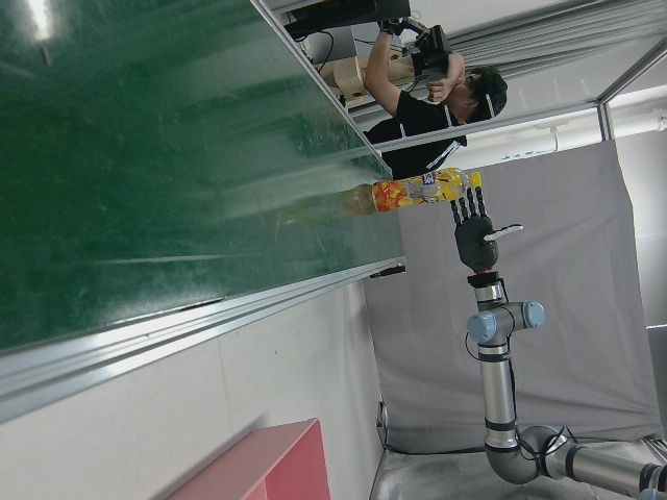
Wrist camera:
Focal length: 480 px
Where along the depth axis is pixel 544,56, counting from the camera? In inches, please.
Its depth is about 112.6 in.

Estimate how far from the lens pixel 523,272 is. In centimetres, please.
167.7 cm or so.

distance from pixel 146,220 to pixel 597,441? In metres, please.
approx 1.847 m

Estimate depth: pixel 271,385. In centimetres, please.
It's about 83.2 cm away.

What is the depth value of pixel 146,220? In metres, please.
0.210 m from the camera.

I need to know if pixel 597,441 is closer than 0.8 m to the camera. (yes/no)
no

